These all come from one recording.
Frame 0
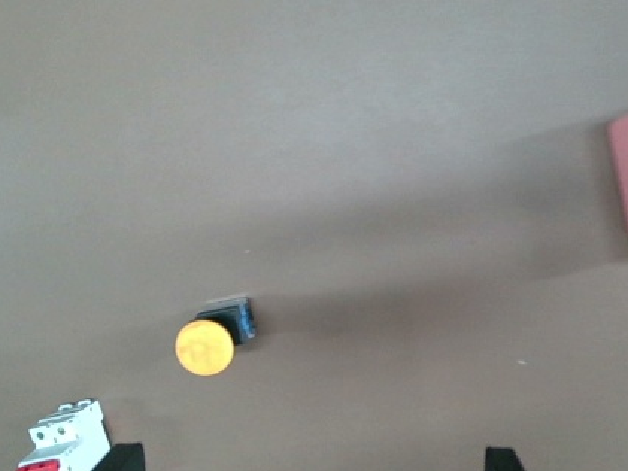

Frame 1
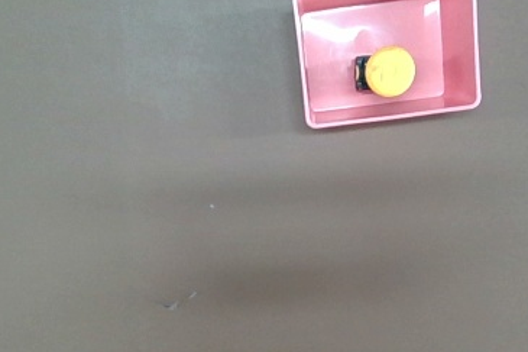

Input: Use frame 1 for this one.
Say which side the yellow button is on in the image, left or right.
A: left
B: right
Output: B
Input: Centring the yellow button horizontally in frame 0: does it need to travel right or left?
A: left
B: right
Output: B
